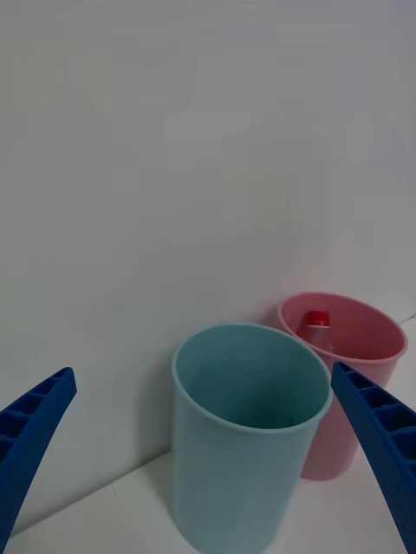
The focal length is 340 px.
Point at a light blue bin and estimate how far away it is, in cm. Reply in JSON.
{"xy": [244, 418], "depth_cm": 47.0}
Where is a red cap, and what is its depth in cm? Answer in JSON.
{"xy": [320, 318], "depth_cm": 49.8}
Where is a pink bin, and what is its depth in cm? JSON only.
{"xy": [366, 339], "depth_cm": 48.9}
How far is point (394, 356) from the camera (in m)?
0.383
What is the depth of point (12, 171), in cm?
25.4
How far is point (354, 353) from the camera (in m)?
0.506
